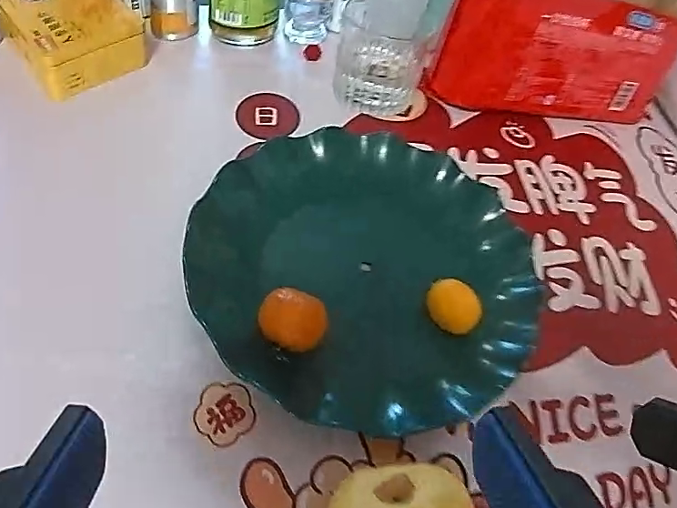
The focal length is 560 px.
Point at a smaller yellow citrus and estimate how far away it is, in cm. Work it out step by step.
Pixel: (455, 306)
Edges: (432, 284), (475, 328)
Span in pixels = sqrt((475 - 432)**2 + (328 - 284)**2) = 62 px
Actual span ~ 3.9 cm
Depth = focal length * actual span / span in pixels = 560 * 3.9 / 62 = 35.2 cm
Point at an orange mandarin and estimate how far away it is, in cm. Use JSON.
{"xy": [292, 318], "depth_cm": 31.4}
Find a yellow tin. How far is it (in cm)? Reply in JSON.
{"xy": [72, 32], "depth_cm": 45.6}
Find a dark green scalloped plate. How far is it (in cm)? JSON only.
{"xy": [376, 196], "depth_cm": 41.6}
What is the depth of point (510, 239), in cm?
38.6
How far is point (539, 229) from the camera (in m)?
0.427
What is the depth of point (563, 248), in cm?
41.7
